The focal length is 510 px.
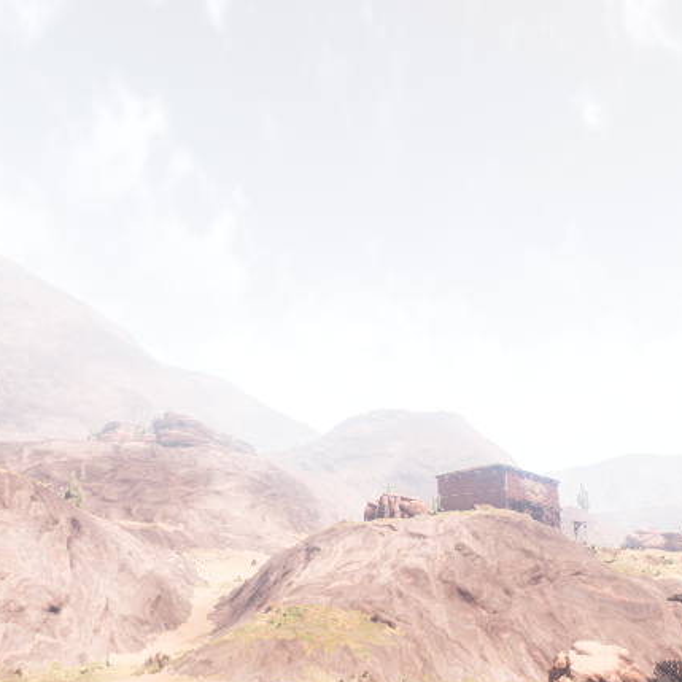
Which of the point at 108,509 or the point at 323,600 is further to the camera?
the point at 108,509

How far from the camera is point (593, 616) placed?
22239 mm

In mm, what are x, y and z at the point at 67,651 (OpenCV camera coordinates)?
(-12375, 14297, 23046)

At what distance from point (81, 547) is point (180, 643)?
8264mm

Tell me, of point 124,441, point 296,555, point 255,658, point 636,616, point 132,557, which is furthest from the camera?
point 124,441

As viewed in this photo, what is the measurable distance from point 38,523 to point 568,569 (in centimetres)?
2858

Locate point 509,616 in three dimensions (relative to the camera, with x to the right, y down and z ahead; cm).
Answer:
(802, 1314, 2193)

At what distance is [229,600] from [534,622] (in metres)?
21.1

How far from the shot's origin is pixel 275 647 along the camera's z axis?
19313 millimetres

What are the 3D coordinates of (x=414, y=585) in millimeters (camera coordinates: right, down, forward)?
(3716, 12452, 23999)

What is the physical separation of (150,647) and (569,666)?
21120mm

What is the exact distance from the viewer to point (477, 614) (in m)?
22.0

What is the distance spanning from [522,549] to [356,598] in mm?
9455

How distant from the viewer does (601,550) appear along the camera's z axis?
35.1 metres

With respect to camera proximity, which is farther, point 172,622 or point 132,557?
point 132,557

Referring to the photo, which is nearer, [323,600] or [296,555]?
[323,600]

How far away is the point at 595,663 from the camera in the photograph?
14139mm

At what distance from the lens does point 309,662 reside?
18278mm

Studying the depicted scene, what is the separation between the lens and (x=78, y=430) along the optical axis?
83.7 meters

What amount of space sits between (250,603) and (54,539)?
11104mm

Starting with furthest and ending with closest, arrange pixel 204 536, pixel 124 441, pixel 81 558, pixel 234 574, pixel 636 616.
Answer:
pixel 124 441 → pixel 204 536 → pixel 234 574 → pixel 81 558 → pixel 636 616

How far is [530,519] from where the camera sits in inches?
1136

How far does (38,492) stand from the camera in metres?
31.0
